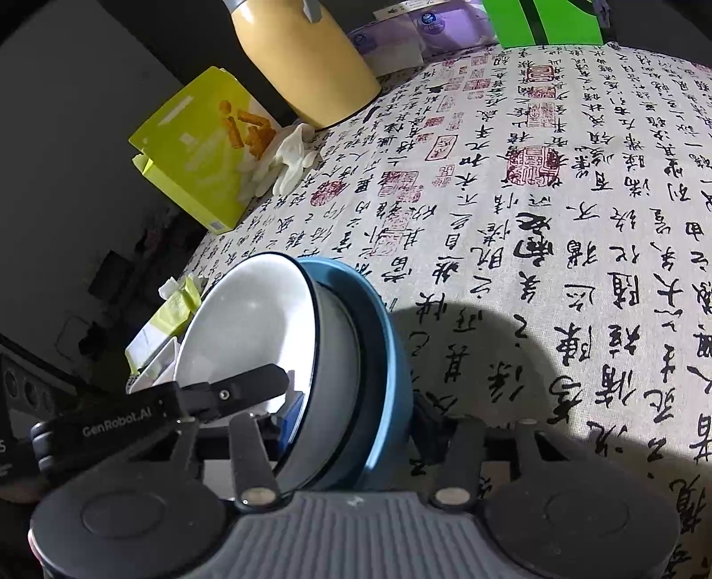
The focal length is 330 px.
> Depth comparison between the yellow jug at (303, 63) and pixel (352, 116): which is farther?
Pixel (352, 116).
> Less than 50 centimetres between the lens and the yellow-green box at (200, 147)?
Yes.
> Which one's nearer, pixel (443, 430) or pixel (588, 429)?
Pixel (443, 430).
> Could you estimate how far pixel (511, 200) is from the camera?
21.1 centimetres.
